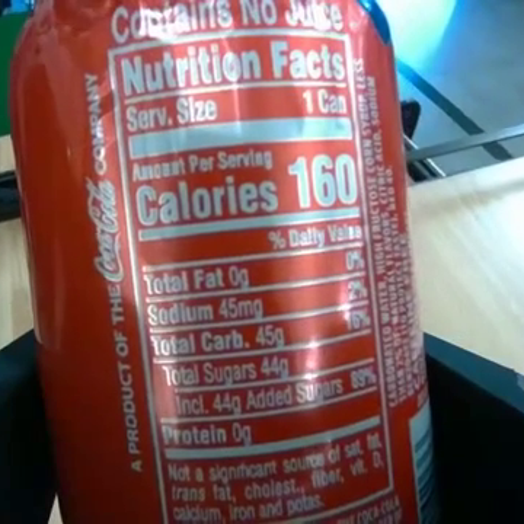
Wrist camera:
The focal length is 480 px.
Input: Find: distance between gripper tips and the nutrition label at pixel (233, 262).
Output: Around 5.2 cm, I'd say.
